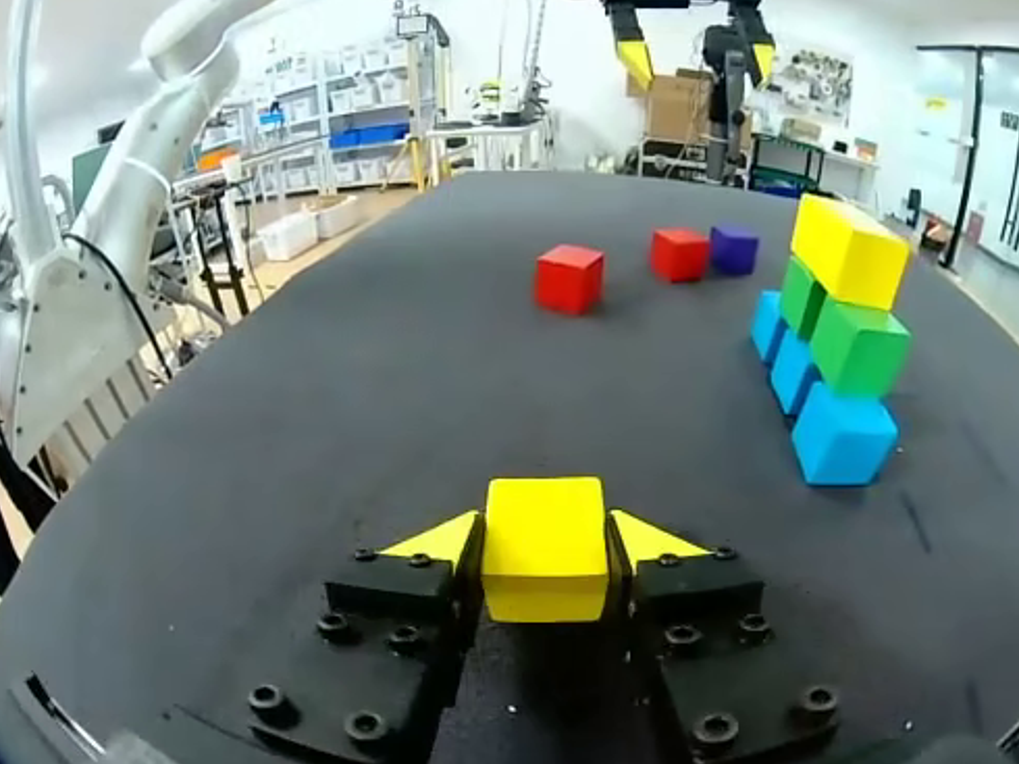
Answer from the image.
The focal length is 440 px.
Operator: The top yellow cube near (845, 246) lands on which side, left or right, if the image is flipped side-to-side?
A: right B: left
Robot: B
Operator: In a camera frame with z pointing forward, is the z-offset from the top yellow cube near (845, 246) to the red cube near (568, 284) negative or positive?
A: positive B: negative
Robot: A
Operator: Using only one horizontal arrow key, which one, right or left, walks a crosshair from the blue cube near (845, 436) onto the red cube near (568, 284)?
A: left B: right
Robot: A
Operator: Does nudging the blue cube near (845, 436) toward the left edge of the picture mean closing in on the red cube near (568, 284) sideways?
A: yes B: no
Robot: A
